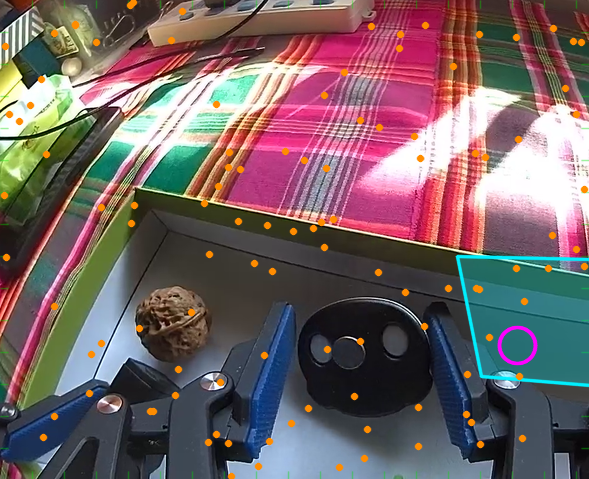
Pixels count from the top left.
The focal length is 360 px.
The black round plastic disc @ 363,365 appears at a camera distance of 10.8 cm.
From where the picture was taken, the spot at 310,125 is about 20.8 cm away.
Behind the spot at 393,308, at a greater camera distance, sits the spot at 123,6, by 29.9 cm.
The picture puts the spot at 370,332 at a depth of 10.9 cm.
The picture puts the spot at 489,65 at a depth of 20.9 cm.
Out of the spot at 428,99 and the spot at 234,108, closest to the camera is the spot at 428,99.
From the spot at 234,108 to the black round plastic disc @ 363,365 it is 19.3 cm.
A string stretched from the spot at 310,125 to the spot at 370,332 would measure 13.9 cm.
